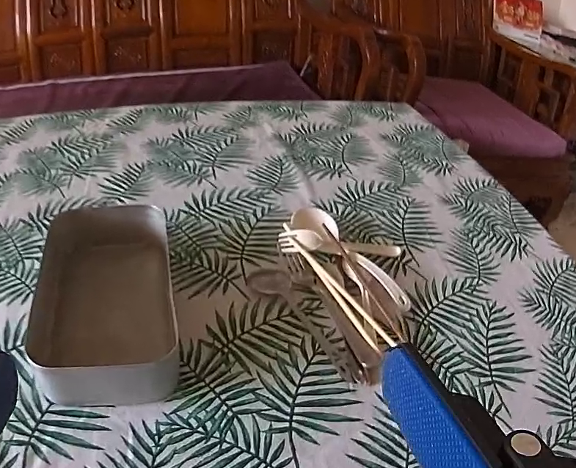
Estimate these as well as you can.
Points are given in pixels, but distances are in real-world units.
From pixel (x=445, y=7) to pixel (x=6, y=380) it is 1.821 m.
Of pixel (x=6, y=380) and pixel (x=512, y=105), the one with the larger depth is pixel (x=512, y=105).
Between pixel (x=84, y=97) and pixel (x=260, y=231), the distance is 0.866 m.
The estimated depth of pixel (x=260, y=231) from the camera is 0.534 m.
